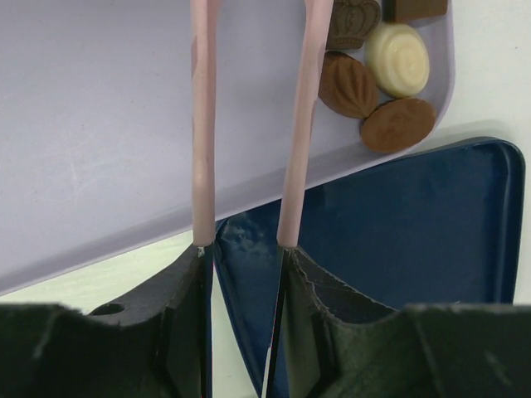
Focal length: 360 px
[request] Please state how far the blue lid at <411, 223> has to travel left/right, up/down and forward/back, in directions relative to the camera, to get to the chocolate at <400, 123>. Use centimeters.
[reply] left: 2.6 centimeters / up: 5.1 centimeters / back: 4.5 centimeters
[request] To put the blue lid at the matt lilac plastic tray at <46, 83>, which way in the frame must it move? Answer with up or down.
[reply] up
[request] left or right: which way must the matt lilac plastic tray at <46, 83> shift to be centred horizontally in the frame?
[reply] right
